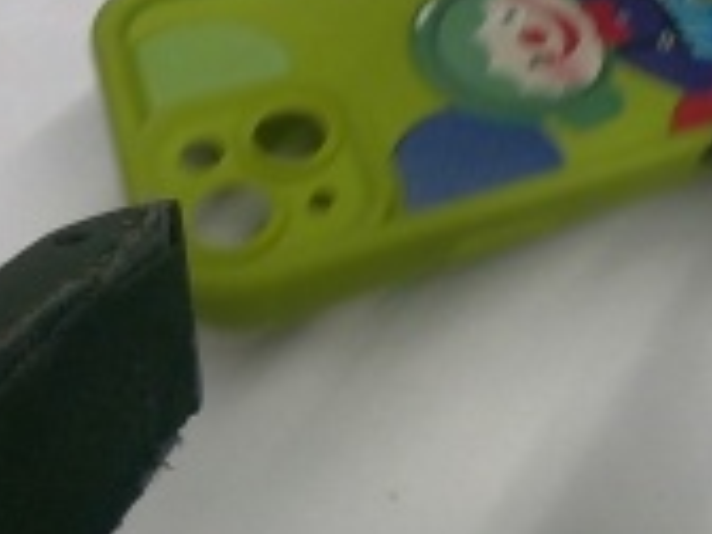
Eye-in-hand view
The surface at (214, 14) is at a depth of 7.1 inches.
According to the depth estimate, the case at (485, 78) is 6.6 inches from the camera.
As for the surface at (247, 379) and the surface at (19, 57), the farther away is the surface at (19, 57).
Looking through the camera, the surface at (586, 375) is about 6.8 inches away.
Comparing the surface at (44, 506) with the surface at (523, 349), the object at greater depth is the surface at (523, 349).
